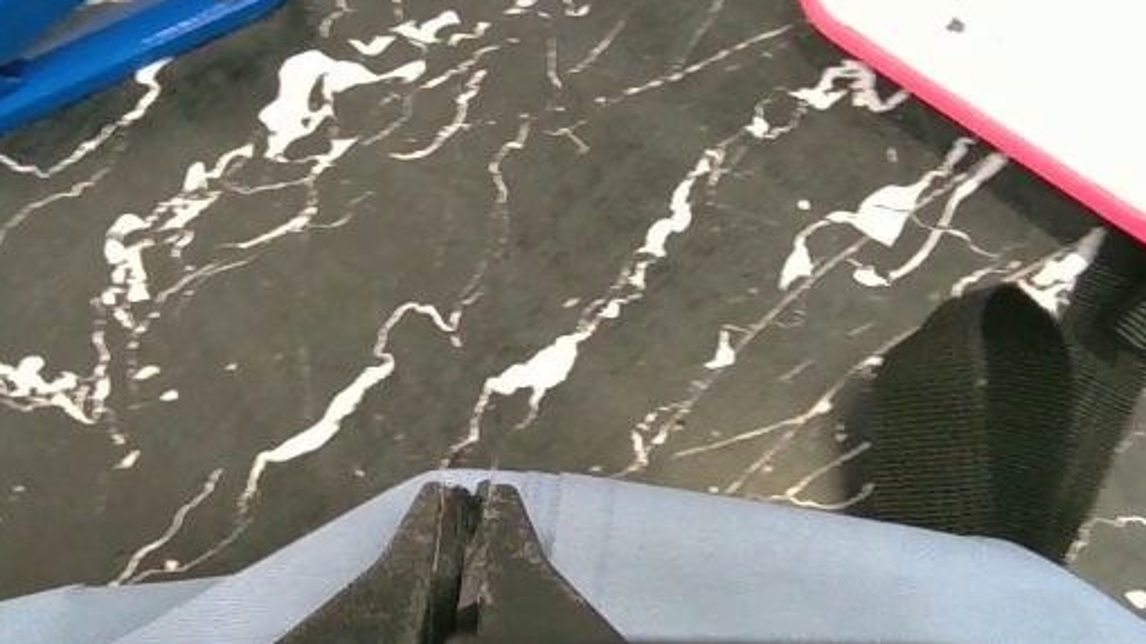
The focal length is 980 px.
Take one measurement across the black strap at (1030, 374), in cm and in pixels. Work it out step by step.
True size: about 6.1 cm
Opposite edges: (933, 314), (1123, 431)
Size in pixels = sqrt((1123 - 933)^2 + (431 - 314)^2) = 223 px
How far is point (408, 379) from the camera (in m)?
0.30
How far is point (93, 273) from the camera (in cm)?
32.5
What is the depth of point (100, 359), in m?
0.32
